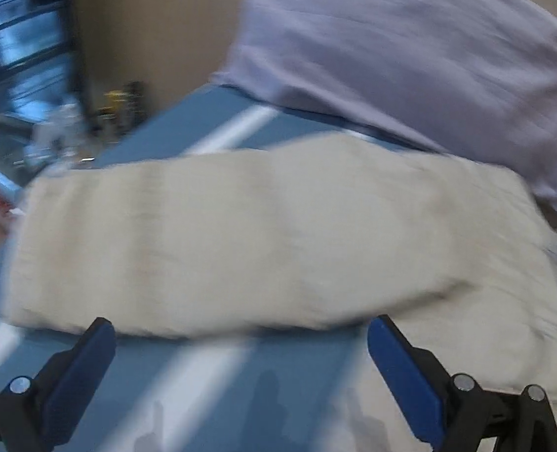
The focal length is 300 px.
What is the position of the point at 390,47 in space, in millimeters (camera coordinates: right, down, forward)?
(154, -234, 331)

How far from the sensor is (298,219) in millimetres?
224

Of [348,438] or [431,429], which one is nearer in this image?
[431,429]

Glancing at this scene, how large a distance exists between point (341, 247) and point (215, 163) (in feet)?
0.441

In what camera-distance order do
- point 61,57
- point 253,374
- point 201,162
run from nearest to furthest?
point 253,374, point 201,162, point 61,57

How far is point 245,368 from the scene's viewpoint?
0.162 metres

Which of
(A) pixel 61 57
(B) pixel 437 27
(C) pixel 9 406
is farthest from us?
(A) pixel 61 57

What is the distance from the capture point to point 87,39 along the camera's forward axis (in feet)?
2.190

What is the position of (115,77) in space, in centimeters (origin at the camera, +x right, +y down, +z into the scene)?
(-47.6, -45.9, 73.8)

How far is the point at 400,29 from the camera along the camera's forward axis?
316 mm

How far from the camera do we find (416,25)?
30.7cm

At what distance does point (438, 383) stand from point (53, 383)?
10.6cm

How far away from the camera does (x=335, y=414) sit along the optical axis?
14.6cm

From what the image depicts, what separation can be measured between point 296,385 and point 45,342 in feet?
0.540

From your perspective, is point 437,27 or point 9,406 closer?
point 9,406

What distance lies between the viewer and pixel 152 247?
19.0cm

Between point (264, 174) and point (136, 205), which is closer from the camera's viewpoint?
point (136, 205)

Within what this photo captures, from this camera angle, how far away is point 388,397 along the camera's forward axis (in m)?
0.139

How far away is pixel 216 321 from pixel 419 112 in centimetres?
37.2

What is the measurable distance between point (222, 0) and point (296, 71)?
33.7 centimetres

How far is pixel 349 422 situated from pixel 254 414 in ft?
0.172

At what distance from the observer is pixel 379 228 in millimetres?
209

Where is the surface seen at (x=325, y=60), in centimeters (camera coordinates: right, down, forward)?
(7.0, -22.6, 37.0)
